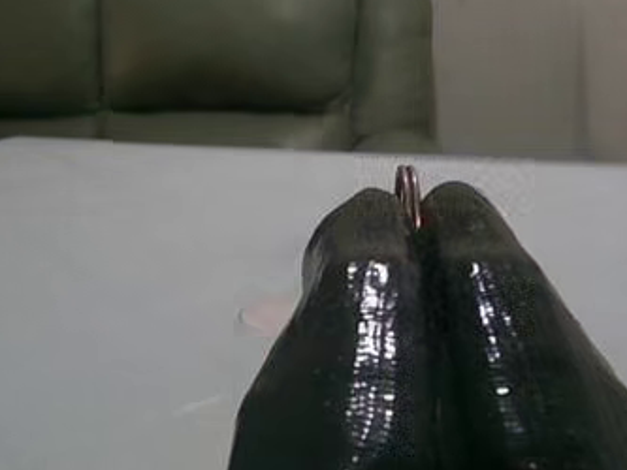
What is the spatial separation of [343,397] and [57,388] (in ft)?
1.165

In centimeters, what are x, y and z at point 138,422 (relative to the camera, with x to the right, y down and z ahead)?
(-7.9, 8.4, 36.1)

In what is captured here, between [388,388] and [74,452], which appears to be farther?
[74,452]

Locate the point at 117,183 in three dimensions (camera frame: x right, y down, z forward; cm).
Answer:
(-20.4, -5.5, 81.5)

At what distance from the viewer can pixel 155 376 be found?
0.395 meters

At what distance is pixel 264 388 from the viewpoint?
66 mm

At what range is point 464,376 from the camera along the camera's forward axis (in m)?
0.066

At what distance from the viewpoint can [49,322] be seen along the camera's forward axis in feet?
1.485

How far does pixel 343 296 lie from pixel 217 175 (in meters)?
0.767

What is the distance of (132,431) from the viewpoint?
35.3 centimetres

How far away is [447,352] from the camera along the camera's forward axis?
0.069 meters

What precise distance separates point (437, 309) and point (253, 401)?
2.0 cm

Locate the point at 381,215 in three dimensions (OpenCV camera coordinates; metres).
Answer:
(0.008, -0.002, 0.088)

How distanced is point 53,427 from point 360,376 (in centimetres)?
32.7

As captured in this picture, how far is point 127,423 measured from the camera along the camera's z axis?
359 mm

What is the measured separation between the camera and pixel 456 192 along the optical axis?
9.6cm

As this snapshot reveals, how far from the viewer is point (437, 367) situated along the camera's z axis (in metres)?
0.070

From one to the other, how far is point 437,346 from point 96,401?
1.091ft
